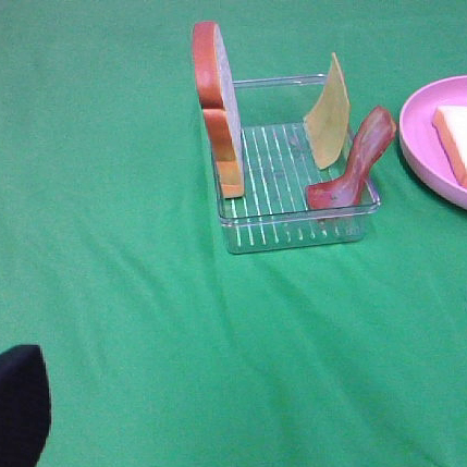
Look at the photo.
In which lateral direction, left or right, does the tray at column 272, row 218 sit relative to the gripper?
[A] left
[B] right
[B] right
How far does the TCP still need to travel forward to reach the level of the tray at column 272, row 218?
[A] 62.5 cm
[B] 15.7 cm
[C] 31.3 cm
[C] 31.3 cm
